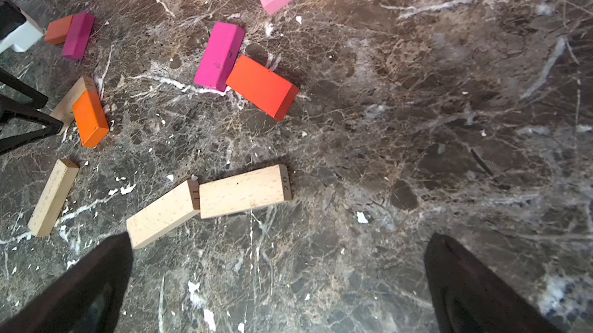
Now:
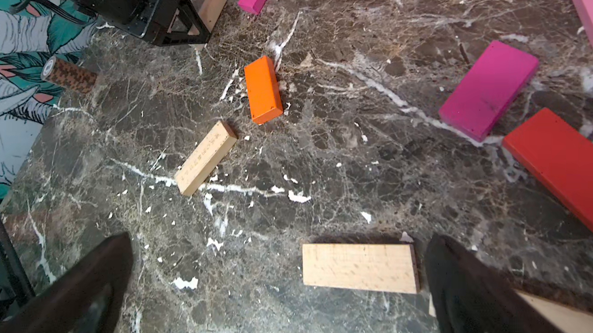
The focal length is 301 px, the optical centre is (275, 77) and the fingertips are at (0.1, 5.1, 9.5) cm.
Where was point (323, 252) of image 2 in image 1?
[138, 217]
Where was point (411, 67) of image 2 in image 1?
[184, 58]
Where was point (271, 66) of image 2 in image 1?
[94, 97]
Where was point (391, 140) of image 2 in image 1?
[178, 115]
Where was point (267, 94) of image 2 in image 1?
[91, 120]
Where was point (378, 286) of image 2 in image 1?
[173, 219]
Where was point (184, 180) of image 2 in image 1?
[36, 223]
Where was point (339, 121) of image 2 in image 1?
[147, 117]
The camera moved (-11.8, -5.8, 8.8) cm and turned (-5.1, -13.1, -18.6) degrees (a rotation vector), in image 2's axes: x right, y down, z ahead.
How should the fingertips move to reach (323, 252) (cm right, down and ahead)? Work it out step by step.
In image 1: (138, 217)
Lens distortion: small
With the camera's turn undone = (138, 217) rotated by (5.1, 13.1, 18.6) degrees = (188, 142)
Parallax in x = 188 - 323 = -135 px
Pixels from centre = 188 - 275 = -87 px
Depth = (focal length * move right - pixels from centre * move ahead) / parallax = (301 * (-11.8) - (-87) * 8.8) / (-135) = (-3551.8 - (-765.6)) / (-135) = -2786.2 / (-135) = 20.6 cm
Right of the camera: about 3.3 cm
Down from the camera: about 11.1 cm
Offset = (right, down, depth) - fingertips = (3.3, 11.1, 20.6) - (0.1, 5.1, 9.5) = (3.2, 6.0, 11.1) cm
Between the fingers? no
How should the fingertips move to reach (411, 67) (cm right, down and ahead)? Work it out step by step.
In image 1: (184, 58)
Lens distortion: small
With the camera's turn undone = (184, 58) rotated by (5.1, 13.1, 18.6) degrees = (268, 16)
Parallax in x = 268 - 411 = -143 px
Pixels from centre = 268 - 275 = -7 px
Depth = (focal length * move right - pixels from centre * move ahead) / parallax = (301 * (-11.8) - (-7) * 8.8) / (-143) = (-3551.8 - (-61.6)) / (-143) = -3490.2 / (-143) = 24.4 cm
Right of the camera = (x - centre x) * depth / focal length = (411 - 275) * 24.4 / 301 = 11.0 cm
Down from the camera = (y - centre y) * depth / focal length = (67 - 77) * 24.4 / 301 = -0.8 cm
Offset = (right, down, depth) - fingertips = (11.0, -0.8, 24.4) - (0.1, 5.1, 9.5) = (10.9, -5.9, 14.9) cm
Between the fingers? no
